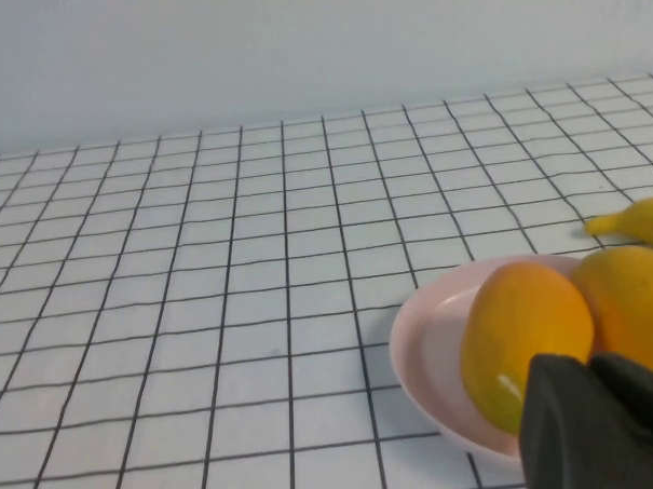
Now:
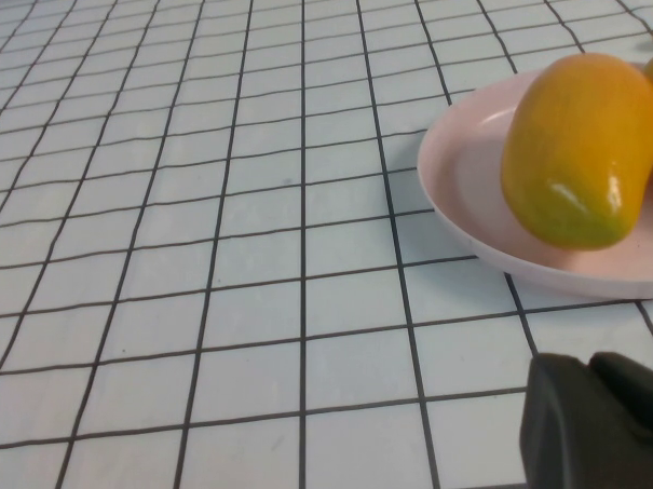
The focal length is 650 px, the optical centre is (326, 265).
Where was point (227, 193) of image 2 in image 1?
[221, 362]
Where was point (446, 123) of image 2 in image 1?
[413, 306]
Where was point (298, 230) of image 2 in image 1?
[286, 401]
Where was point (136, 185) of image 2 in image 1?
[138, 351]
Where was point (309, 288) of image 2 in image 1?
[297, 460]
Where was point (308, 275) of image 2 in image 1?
[296, 447]
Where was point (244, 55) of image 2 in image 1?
[233, 222]
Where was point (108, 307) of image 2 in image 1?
[116, 475]
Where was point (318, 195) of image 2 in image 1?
[303, 367]
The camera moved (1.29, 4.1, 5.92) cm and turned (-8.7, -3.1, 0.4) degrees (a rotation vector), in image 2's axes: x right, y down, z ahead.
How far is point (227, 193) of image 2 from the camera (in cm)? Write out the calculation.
Match in image 1: (221, 362)
Lens distortion: small
Corrected for the turn = (221, 362) rotated by (8.7, 3.1, -0.4) degrees = (258, 263)
Parallax in y = 263 − 193 = 70 px
Pixels from centre = 263 − 265 = -2 px
Depth = (focal length × move down − pixels from centre × move ahead) ÷ parallax = (650 × 4.1 − (-2) × 5.92) ÷ 70 = (2665 − (-11.84)) ÷ 70 = 2676.84 ÷ 70 = 38.2 cm
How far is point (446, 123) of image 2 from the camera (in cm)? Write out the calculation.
Match in image 1: (413, 306)
Lens distortion: small
Corrected for the turn = (413, 306) rotated by (8.7, 3.1, -0.4) degrees = (449, 206)
Parallax in y = 206 − 123 = 83 px
Pixels from centre = 206 − 265 = -59 px
Depth = (focal length × move down − pixels from centre × move ahead) ÷ parallax = (650 × 4.1 − (-59) × 5.92) ÷ 83 = (2665 − (-349.28)) ÷ 83 = 3014.28 ÷ 83 = 36.3 cm
